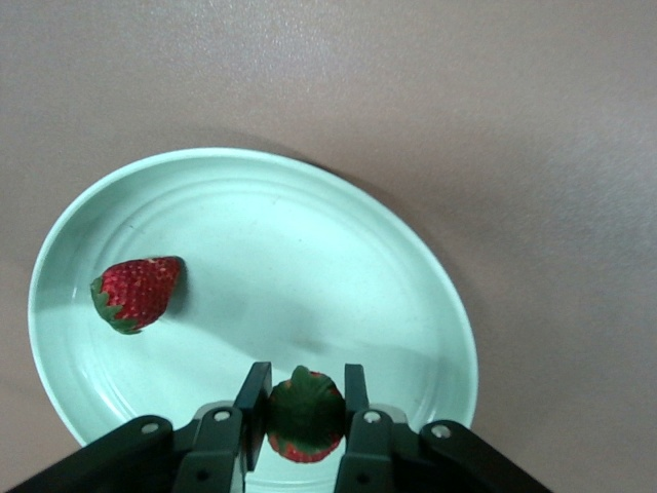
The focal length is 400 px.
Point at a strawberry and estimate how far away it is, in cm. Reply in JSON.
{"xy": [303, 414], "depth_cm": 13.5}
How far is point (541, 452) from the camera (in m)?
0.20
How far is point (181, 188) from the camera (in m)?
0.16
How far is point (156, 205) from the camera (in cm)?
16.5
